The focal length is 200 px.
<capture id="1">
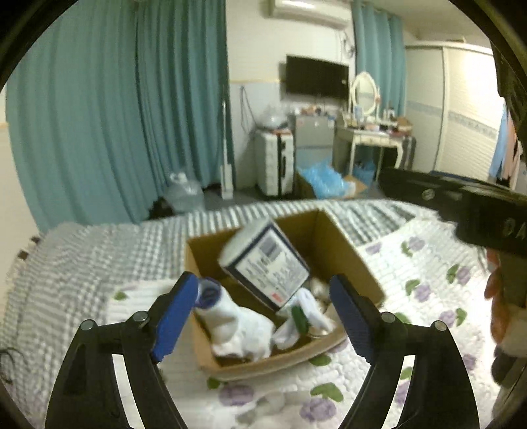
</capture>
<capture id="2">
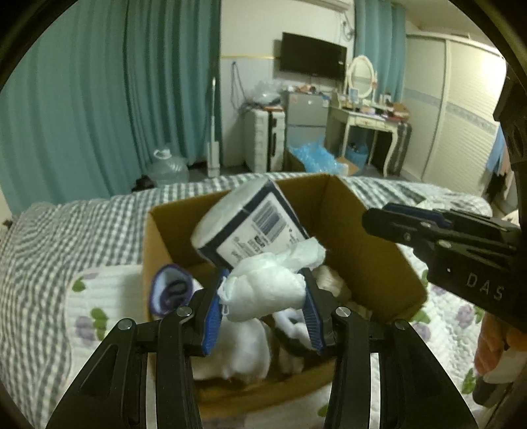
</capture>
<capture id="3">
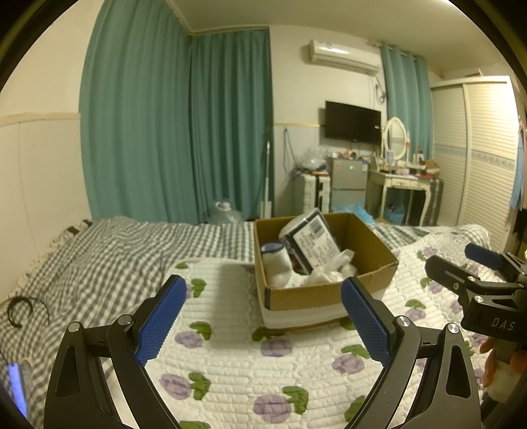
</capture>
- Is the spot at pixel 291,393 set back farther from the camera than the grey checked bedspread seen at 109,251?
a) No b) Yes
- a) No
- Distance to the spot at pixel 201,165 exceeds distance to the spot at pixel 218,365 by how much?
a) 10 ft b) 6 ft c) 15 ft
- b) 6 ft
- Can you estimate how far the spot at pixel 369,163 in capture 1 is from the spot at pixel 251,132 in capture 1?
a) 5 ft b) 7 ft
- a) 5 ft
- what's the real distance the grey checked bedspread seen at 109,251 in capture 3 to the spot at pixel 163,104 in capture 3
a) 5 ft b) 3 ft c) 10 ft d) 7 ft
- a) 5 ft
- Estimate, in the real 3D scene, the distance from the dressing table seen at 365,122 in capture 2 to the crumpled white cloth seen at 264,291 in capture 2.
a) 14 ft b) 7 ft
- b) 7 ft
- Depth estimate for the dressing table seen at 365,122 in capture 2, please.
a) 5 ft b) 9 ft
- a) 5 ft
